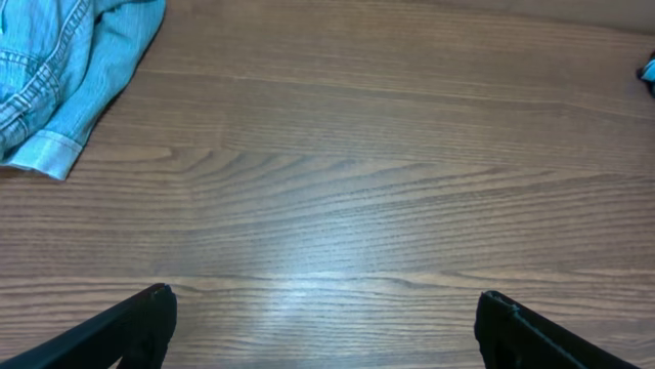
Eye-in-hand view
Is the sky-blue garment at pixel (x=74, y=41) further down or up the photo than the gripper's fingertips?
up

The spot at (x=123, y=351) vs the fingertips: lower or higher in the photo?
lower

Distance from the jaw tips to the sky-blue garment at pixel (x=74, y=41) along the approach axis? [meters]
0.264 m

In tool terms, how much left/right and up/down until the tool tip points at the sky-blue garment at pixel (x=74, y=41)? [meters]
left 0.238 m, up 0.058 m

